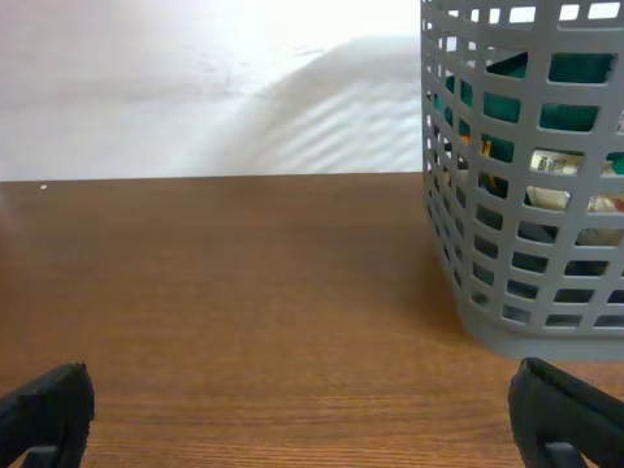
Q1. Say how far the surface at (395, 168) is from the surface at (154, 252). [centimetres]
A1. Roughly 35.4 cm.

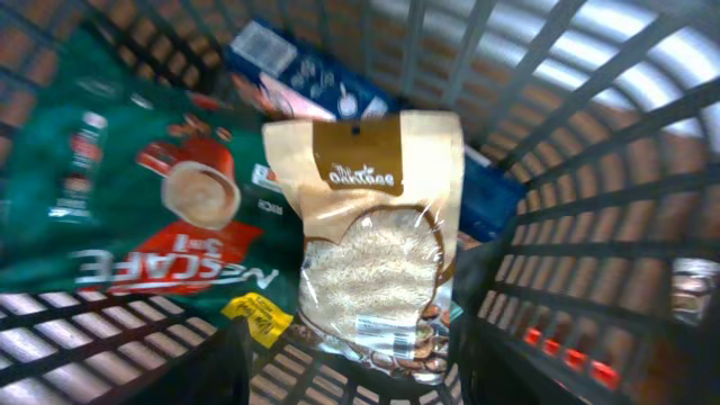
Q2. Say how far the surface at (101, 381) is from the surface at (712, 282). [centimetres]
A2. Roughly 27.8 cm.

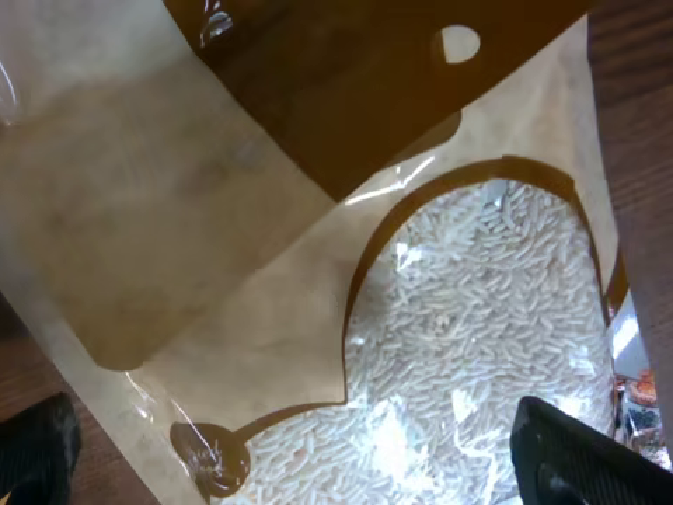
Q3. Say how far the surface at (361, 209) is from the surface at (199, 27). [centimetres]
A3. Roughly 5.3 cm.

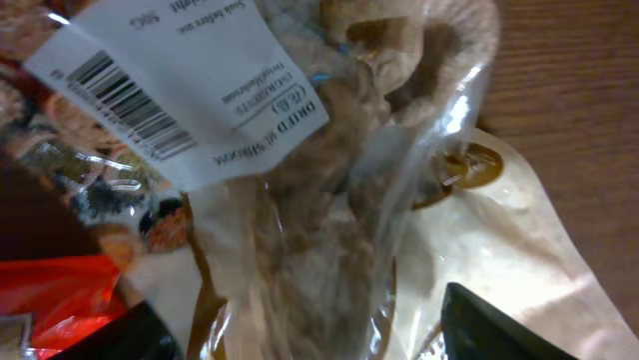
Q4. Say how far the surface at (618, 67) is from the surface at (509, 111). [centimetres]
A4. Roughly 5.4 cm.

